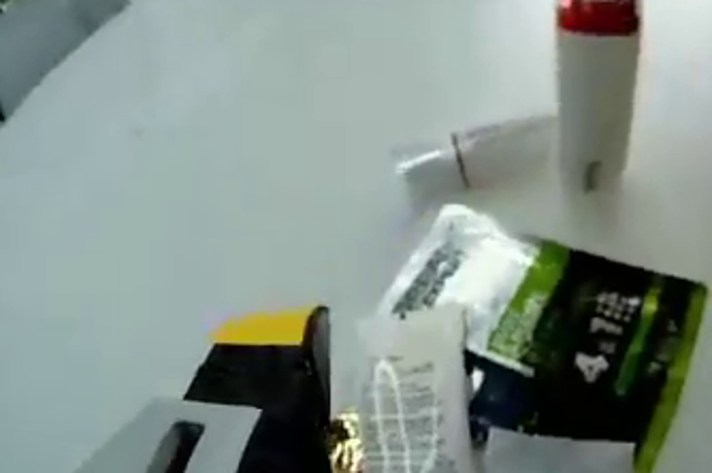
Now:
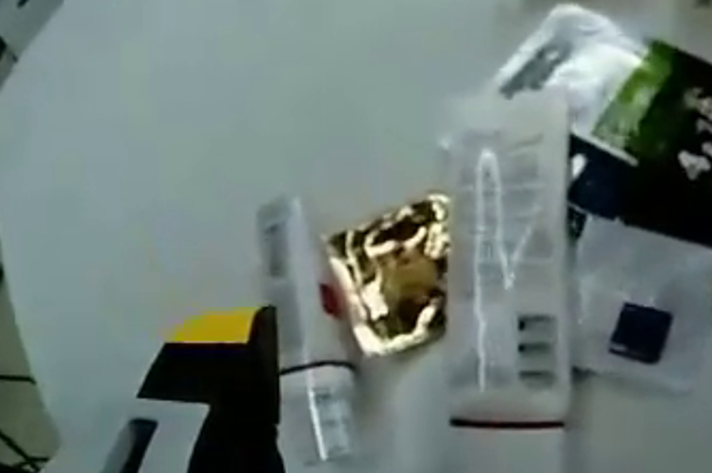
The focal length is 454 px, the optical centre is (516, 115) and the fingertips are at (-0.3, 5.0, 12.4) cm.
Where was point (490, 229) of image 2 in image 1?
[396, 455]
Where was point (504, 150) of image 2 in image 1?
[401, 375]
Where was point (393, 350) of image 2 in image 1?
out of view
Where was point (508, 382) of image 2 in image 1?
out of view
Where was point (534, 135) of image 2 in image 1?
[426, 362]
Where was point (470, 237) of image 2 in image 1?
[378, 462]
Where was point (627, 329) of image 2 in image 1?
out of view
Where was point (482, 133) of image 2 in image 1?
[379, 357]
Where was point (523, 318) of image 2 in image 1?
out of view
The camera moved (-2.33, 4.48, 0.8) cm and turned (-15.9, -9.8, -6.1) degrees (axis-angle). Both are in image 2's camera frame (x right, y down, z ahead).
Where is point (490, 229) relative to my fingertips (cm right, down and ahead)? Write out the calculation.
Match in image 1: (396, 455)
Lens distortion: too large to triangulate
Depth ≈ 17.4 cm
Right of the camera = (x − centre x) × depth / focal length = (490 − 516) × 17.4 / 454 = -1.0 cm
Down from the camera = (y − centre y) × depth / focal length = (229 − 115) × 17.4 / 454 = 4.4 cm
From the fingertips = (right, down, depth) − fingertips = (-1.0, 4.4, 17.4) − (-0.3, 5.0, 12.4) = (-0.7, -0.6, 5.0) cm
Would the fingertips close on that exact spot? no
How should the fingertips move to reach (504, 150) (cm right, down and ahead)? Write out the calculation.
Match in image 1: (401, 375)
Lens distortion: too large to triangulate
Depth ≈ 20.1 cm
Right of the camera = (x − centre x) × depth / focal length = (504 − 516) × 20.1 / 454 = -0.5 cm
Down from the camera = (y − centre y) × depth / focal length = (150 − 115) × 20.1 / 454 = 1.5 cm
From the fingertips = (right, down, depth) − fingertips = (-0.5, 1.5, 20.1) − (-0.3, 5.0, 12.4) = (-0.2, -3.5, 7.7) cm
Would the fingertips close on that exact spot? no
